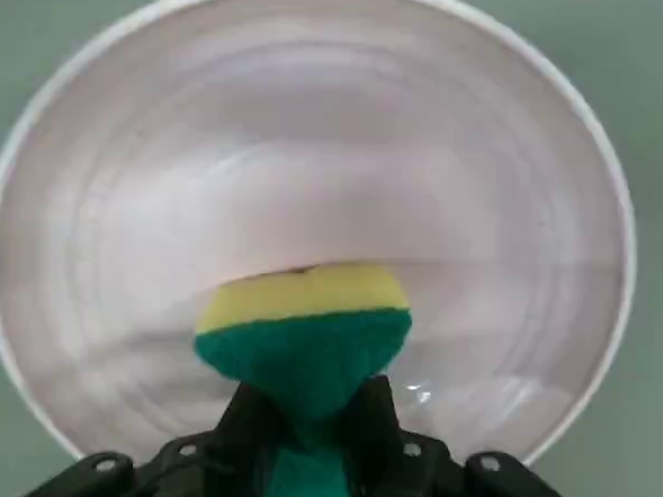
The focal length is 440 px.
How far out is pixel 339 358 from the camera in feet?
0.423

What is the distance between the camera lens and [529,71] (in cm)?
11.3

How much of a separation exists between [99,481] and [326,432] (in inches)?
2.38

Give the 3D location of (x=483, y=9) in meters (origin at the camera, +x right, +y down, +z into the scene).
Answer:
(0.044, -0.069, 0.125)

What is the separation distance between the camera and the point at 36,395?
0.144m

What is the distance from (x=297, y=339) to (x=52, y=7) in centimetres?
11.4

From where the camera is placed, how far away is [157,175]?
0.137 metres

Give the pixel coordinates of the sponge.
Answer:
(304, 334)

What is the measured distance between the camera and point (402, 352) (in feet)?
0.536

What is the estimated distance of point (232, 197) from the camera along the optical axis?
14.2 centimetres

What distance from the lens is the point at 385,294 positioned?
0.137m

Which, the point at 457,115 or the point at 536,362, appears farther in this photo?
the point at 536,362

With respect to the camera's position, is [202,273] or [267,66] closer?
[267,66]

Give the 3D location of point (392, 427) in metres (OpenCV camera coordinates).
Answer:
(0.016, 0.046, 0.111)

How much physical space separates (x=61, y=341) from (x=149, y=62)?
0.096 meters

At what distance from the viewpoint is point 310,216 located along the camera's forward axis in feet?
0.474

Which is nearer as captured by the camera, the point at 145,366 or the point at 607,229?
the point at 607,229

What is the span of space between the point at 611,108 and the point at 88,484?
0.173 metres
